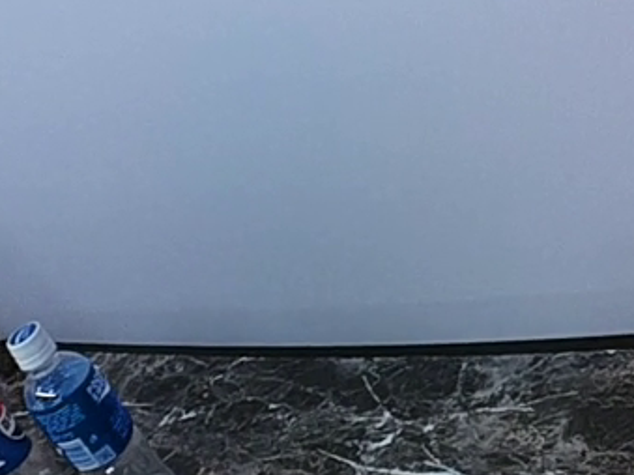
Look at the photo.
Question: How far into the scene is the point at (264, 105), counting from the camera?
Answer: 53.4 centimeters

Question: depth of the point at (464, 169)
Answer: 49.5 centimeters

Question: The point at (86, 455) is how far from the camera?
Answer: 44.2 centimeters

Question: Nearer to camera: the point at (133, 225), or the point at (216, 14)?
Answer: The point at (216, 14)

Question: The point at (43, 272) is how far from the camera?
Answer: 81.1 centimeters

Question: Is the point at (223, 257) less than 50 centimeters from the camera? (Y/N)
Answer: N

